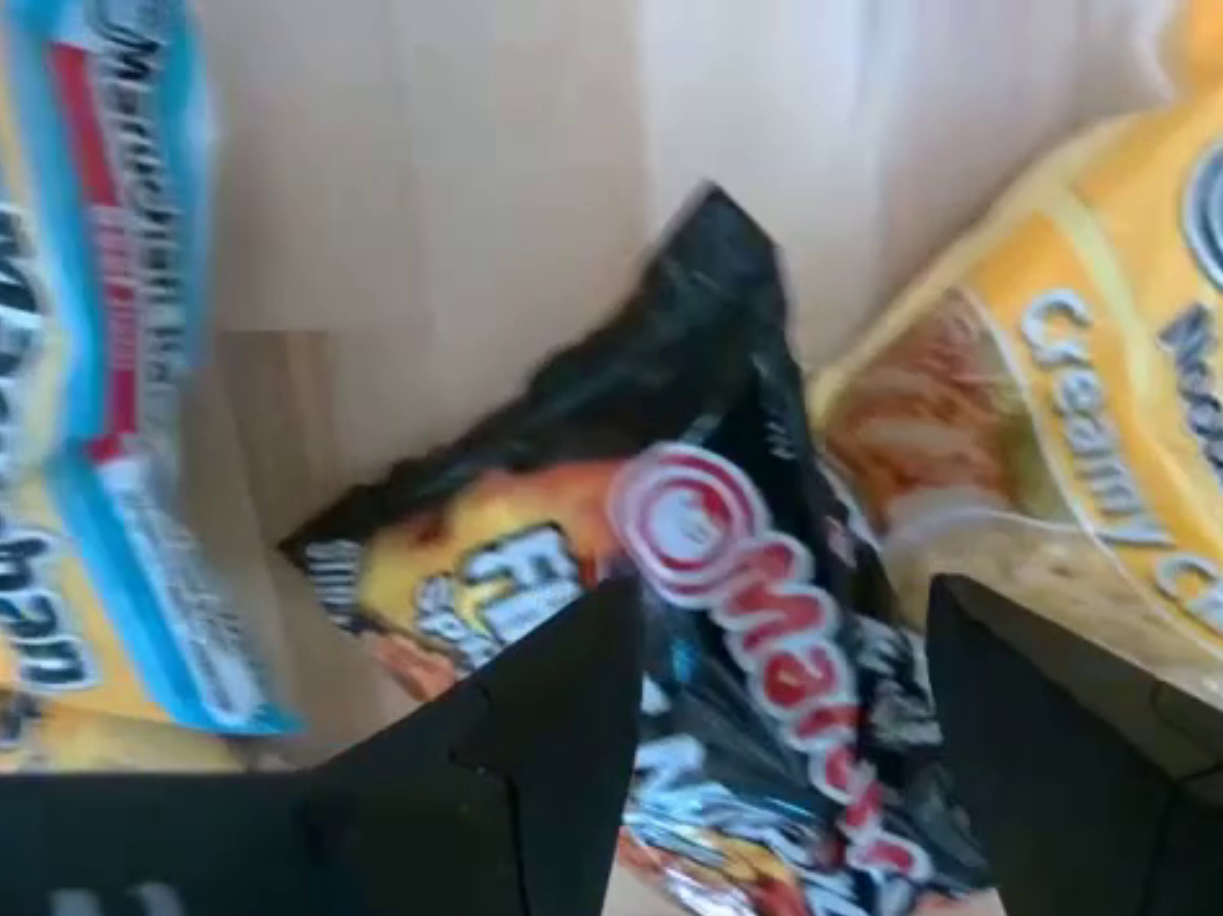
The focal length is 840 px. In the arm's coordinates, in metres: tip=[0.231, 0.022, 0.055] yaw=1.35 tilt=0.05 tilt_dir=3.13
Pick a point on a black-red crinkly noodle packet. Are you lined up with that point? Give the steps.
Black-red crinkly noodle packet: pixel (703, 581)
Going straight down, the gripper lands at: (802, 578)
Offset right in the picture ~ -0.013 m
Offset up in the picture ~ -0.001 m
Picture right, in the arm's axes = (cos(yaw), sin(yaw)) = (cos(1.35), sin(1.35)) = (0.219, 0.976)
Picture up, in the arm's axes = (-sin(yaw), cos(yaw)) = (-0.976, 0.219)
Move = offset right * picture right + offset up * picture up = -0.013 * (0.219, 0.976) + (-0.001) * (-0.976, 0.219) = (-0.002, -0.013) m
Target = tip + move = (0.231, 0.022) + (-0.002, -0.013) = (0.229, 0.009) m
Length of the move = sqrt((-0.002)**2 + (-0.013)**2) = 0.013 m
Lined up (within 0.02 m)? 0.013 < 0.02, so yes
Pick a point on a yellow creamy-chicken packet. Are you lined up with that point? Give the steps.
Yellow creamy-chicken packet: pixel (1167, 452)
Going straight down, the gripper lands at: (802, 578)
Offset right in the picture ~ 0.055 m
Offset up in the picture ~ 0.015 m
Picture right, in the arm's axes = (cos(yaw), sin(yaw)) = (cos(1.35), sin(1.35)) = (0.219, 0.976)
Picture up, in the arm's axes = (-sin(yaw), cos(yaw)) = (-0.976, 0.219)
Move = offset right * picture right + offset up * picture up = 0.055 * (0.219, 0.976) + 0.015 * (-0.976, 0.219) = (-0.003, 0.057) m
Target = tip + move = (0.231, 0.022) + (-0.003, 0.057) = (0.228, 0.079) m
Length of the move = sqrt((-0.003)**2 + 0.057**2) = 0.057 m
Lined up (within 0.02 m)? 0.057 >= 0.02, so no
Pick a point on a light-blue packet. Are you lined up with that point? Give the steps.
Light-blue packet: pixel (32, 442)
Going straight down, the gripper lands at: (802, 578)
Offset right in the picture ~ -0.109 m
Offset up in the picture ~ 0.020 m
Picture right, in the arm's axes = (cos(yaw), sin(yaw)) = (cos(1.35), sin(1.35)) = (0.219, 0.976)
Picture up, in the arm's axes = (-sin(yaw), cos(yaw)) = (-0.976, 0.219)
Move = offset right * picture right + offset up * picture up = -0.109 * (0.219, 0.976) + 0.020 * (-0.976, 0.219) = (-0.043, -0.102) m
Target = tip + move = (0.231, 0.022) + (-0.043, -0.102) = (0.188, -0.080) m
Length of the move = sqrt((-0.043)**2 + (-0.102)**2) = 0.111 m
Lined up (within 0.02 m)? 0.111 >= 0.02, so no
